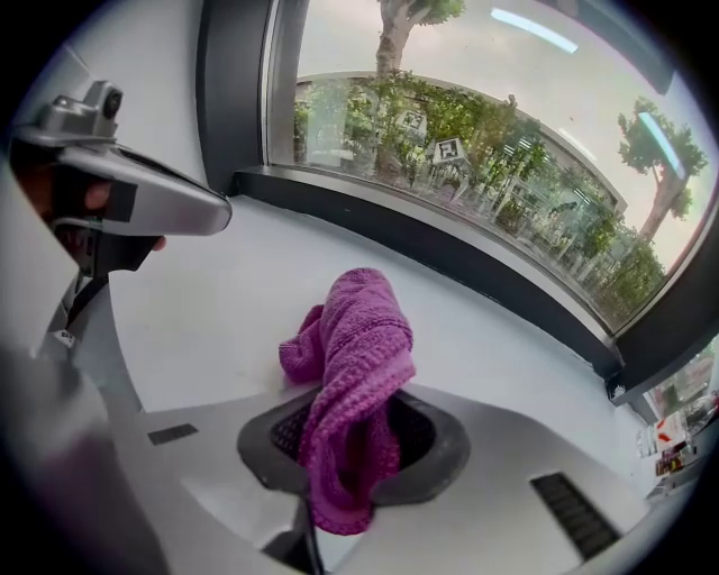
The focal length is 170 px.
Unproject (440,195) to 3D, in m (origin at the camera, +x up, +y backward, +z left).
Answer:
(0.145, -0.222, -0.125)

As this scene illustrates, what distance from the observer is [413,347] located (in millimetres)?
140

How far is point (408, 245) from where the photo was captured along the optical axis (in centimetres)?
20.3

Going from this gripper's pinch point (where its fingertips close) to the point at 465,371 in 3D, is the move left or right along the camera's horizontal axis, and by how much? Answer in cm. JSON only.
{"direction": "right", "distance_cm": 10.3}

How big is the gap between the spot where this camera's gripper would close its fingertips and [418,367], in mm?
61

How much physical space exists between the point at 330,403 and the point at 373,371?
24mm

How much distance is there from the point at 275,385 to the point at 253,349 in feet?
0.11

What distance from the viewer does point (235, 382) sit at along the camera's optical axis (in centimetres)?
10.1

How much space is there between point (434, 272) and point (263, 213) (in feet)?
0.91

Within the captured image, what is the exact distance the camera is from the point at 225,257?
6.90 inches

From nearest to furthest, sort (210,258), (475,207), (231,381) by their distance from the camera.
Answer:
(231,381) < (210,258) < (475,207)

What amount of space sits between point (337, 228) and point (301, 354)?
185 mm

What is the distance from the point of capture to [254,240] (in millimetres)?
200

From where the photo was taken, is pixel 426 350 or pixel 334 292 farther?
pixel 426 350

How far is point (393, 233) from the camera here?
20.3 centimetres

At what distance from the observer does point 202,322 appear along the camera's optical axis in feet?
0.40

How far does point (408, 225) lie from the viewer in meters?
0.19

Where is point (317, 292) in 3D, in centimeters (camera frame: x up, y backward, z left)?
(-0.1, -16.3, 4.0)

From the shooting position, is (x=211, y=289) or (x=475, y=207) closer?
(x=211, y=289)

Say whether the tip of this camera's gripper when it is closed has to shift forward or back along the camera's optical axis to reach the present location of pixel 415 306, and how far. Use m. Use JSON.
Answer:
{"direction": "forward", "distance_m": 0.061}

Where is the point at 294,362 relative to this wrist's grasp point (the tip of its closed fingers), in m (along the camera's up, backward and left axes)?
(0.005, 0.000, 0.036)

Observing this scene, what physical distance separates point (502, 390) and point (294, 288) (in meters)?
0.23

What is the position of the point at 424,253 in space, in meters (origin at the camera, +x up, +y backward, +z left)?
(0.048, -0.199, -0.081)

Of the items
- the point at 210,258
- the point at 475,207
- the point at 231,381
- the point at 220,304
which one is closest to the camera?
the point at 231,381

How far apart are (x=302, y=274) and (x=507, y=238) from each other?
0.29 m

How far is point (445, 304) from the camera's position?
174mm

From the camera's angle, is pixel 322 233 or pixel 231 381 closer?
pixel 231 381
